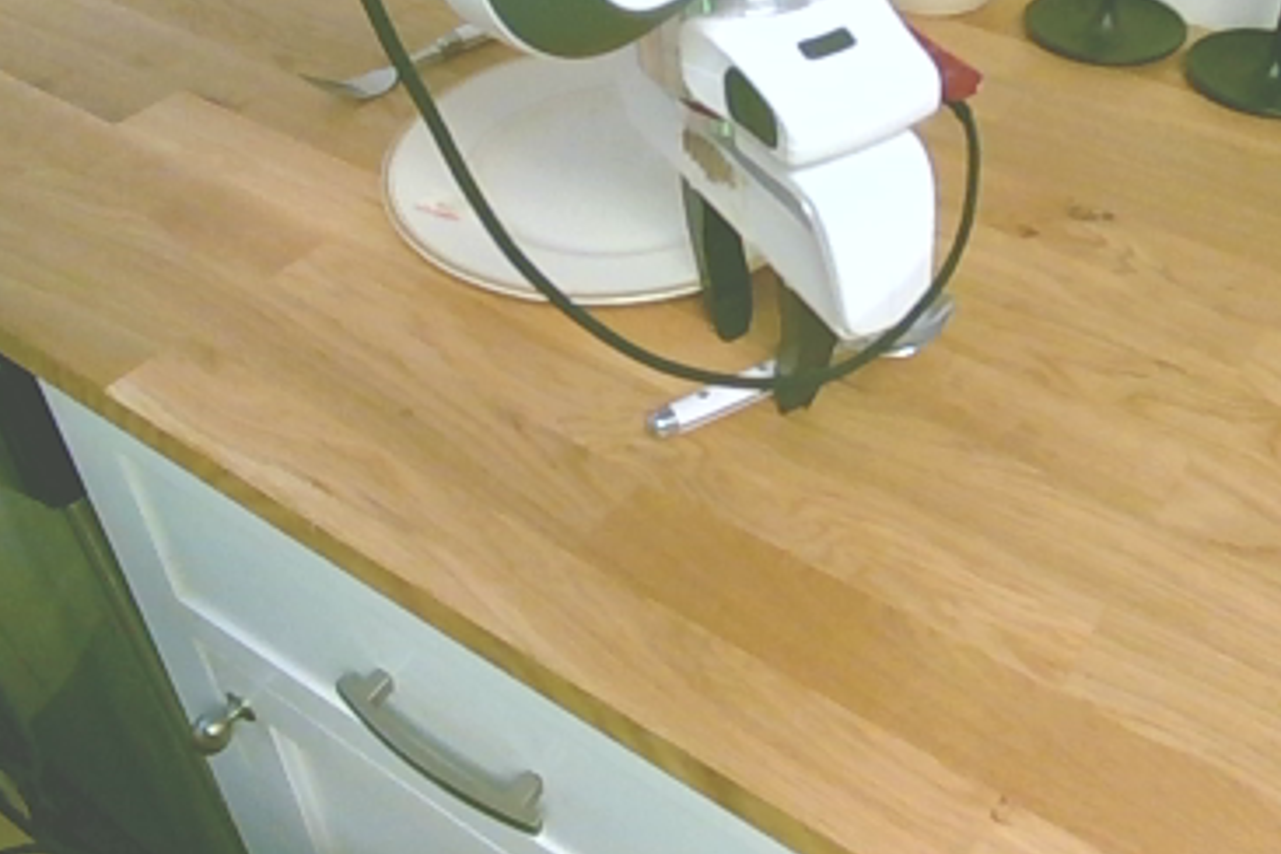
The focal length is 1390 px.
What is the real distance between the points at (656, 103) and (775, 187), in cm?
10.4
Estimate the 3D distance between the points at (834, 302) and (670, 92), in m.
0.134
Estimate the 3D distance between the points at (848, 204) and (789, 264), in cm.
6.5
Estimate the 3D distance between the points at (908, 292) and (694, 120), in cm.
12.5
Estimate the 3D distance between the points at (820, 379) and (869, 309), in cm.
10.7
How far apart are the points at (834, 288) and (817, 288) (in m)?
0.018
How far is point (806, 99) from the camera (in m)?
0.473
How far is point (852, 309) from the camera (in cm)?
50.9
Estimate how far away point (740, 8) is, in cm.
48.6
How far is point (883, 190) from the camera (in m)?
0.491
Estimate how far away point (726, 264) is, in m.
0.651
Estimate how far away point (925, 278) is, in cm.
51.9
